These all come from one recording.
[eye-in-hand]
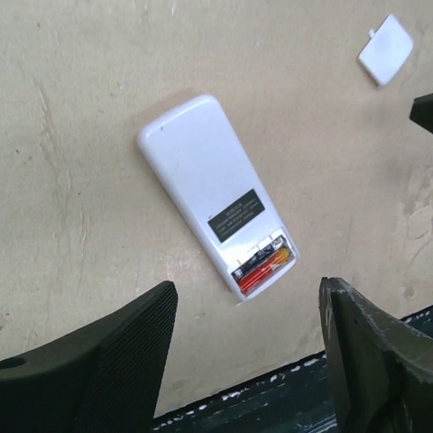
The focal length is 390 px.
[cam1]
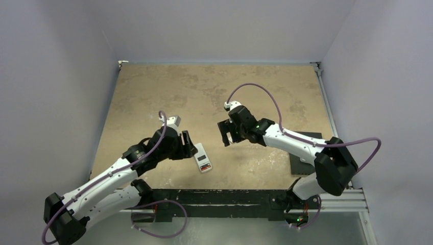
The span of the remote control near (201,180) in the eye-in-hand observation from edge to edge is 54 millimeters.
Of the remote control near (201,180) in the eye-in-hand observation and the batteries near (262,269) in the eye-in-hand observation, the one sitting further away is the batteries.
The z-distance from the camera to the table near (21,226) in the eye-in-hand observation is 206 millimeters.
